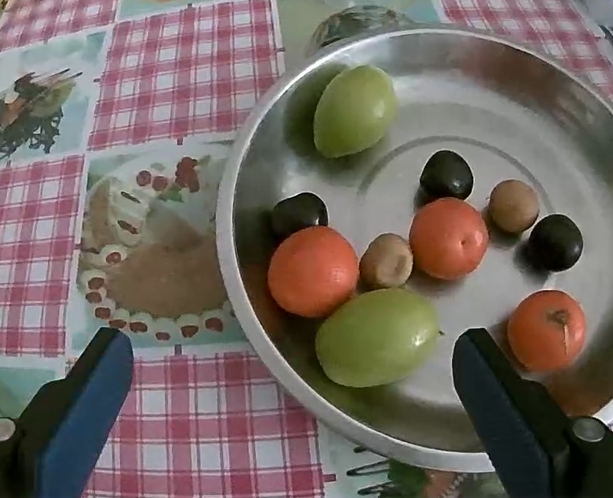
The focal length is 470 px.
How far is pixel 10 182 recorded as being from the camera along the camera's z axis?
25.6cm

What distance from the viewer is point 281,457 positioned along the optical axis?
0.628ft

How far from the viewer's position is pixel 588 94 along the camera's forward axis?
0.226 m

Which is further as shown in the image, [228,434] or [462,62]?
[462,62]

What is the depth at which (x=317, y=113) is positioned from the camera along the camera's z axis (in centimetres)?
23.4

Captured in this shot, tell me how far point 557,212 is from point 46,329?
0.926 ft

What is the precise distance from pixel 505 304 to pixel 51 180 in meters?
0.266

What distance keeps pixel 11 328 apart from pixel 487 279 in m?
0.252

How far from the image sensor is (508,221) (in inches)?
8.51

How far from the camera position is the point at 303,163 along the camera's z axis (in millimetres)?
246

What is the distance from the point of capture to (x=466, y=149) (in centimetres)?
25.1

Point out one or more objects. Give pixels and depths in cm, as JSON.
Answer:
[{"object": "steel plate", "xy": [582, 123], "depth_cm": 23.5}, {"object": "orange", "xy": [313, 270], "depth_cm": 19.1}]

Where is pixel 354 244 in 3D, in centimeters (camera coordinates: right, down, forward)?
(2.4, -0.2, 23.1)

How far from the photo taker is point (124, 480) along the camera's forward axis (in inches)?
7.35

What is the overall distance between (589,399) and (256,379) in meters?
0.151

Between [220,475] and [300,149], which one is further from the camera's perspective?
[300,149]

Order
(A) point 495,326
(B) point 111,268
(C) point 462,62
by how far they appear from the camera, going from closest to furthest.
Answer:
(A) point 495,326 < (B) point 111,268 < (C) point 462,62

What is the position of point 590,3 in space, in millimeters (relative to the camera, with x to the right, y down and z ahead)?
(236, -194, 293)
